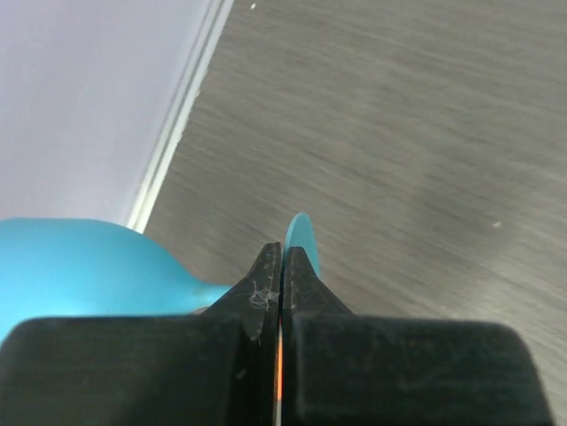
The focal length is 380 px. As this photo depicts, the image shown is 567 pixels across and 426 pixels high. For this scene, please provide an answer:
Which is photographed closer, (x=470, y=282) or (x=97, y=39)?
(x=470, y=282)

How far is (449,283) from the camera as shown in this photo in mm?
263

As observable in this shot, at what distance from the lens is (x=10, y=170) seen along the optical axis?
289 mm

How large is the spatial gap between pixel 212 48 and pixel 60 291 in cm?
25.9

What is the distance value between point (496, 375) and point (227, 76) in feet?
1.124

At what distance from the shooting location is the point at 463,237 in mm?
259

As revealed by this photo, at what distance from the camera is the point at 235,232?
33.4cm

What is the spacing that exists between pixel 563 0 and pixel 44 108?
1.212ft

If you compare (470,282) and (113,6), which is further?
(113,6)

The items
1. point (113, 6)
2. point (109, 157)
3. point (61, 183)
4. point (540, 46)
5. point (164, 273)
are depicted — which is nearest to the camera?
point (164, 273)

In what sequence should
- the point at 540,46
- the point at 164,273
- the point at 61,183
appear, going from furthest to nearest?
the point at 61,183 → the point at 540,46 → the point at 164,273

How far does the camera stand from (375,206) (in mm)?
284

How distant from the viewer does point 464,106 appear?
10.22 inches

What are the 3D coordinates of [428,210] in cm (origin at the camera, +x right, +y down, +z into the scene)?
(10.3, -0.2, 26.9)

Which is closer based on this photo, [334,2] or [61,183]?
[334,2]

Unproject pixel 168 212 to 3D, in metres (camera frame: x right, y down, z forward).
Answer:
(-0.110, -0.001, 0.365)

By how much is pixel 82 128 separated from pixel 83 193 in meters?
0.064

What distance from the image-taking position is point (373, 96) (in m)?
0.285

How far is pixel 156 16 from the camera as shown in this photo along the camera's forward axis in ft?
1.084

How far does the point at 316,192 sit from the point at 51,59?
0.726ft

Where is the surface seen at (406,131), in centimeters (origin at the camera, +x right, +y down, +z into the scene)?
(9.0, -6.0, 27.5)

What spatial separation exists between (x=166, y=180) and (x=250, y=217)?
99mm

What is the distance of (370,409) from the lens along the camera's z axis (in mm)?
30
